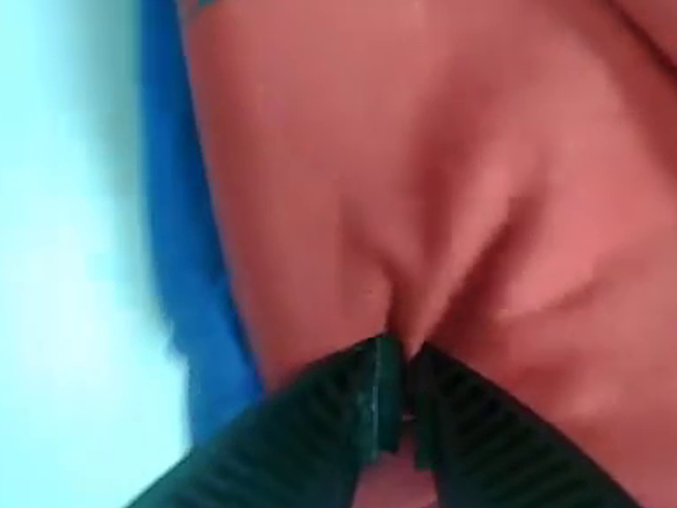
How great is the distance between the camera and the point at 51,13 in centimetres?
15.8

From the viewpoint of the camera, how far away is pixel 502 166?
0.460ft

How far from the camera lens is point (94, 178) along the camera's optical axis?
6.48 inches

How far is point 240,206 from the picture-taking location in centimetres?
14.3

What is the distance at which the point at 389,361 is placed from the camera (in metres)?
0.135

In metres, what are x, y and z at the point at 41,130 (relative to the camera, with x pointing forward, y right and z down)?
(0.163, -0.057, -0.024)

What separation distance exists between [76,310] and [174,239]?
0.026 m

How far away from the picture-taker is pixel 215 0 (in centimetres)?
13.5

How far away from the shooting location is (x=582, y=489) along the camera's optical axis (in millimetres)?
95

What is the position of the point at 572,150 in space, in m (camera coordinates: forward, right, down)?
(0.142, 0.043, -0.019)

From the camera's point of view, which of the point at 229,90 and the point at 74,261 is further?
the point at 74,261

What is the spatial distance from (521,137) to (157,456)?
0.340 feet

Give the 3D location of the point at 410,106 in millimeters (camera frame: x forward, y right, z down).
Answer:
(141, 13, -26)

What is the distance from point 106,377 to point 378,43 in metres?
0.091

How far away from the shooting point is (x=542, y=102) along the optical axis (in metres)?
0.140

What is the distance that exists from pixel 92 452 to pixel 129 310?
0.034 m

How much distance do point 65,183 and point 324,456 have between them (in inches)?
3.47

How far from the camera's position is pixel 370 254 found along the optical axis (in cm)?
14.4

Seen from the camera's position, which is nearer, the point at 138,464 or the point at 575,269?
the point at 575,269
